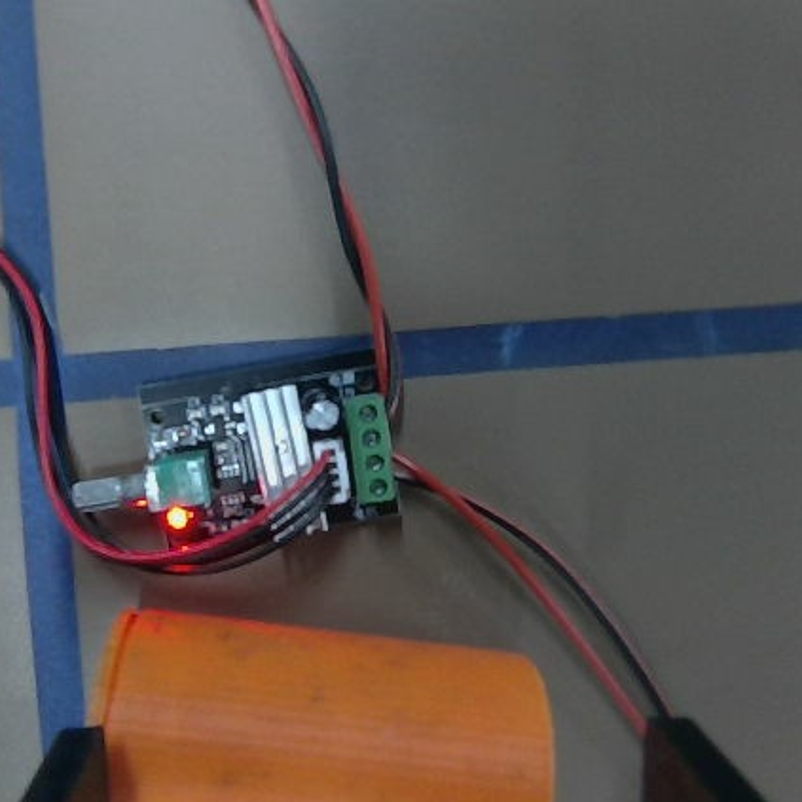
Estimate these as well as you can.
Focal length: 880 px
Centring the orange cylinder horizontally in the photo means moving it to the right.
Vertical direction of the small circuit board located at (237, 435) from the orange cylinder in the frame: up
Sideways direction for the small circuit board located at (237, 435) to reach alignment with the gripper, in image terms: right.
